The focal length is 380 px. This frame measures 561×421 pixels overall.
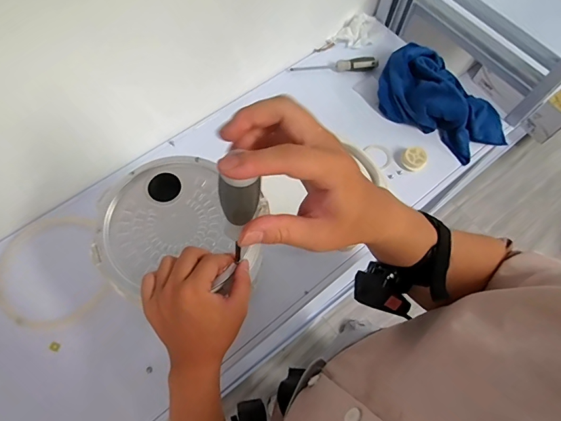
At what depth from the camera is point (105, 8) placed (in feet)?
2.28

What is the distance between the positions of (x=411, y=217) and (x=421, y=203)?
0.52 metres

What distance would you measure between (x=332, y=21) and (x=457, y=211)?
1328 mm

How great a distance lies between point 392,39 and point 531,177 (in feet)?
4.42

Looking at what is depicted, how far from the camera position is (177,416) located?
377 millimetres

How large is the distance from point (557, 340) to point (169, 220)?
398 millimetres

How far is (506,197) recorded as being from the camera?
6.079ft

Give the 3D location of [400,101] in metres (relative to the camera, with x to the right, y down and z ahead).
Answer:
(0.241, -0.219, 0.769)

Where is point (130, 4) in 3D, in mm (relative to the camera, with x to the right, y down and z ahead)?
(-279, -382, 701)

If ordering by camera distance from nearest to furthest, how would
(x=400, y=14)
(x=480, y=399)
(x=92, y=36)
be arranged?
1. (x=480, y=399)
2. (x=92, y=36)
3. (x=400, y=14)

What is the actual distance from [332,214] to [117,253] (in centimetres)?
29.2

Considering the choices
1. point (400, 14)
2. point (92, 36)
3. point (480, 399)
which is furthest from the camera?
point (400, 14)

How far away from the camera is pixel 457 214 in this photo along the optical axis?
1.88 metres

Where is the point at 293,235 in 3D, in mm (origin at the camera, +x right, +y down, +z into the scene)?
(9, 18, 273)

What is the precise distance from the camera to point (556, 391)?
0.758ft

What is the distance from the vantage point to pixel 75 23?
68.4cm

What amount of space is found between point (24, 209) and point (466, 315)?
0.71 meters

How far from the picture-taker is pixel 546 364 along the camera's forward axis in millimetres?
250

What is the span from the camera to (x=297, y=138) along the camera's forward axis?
268mm

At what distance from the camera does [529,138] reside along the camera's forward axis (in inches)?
73.11

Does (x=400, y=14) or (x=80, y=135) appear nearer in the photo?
(x=80, y=135)

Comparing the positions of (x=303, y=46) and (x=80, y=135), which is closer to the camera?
(x=80, y=135)
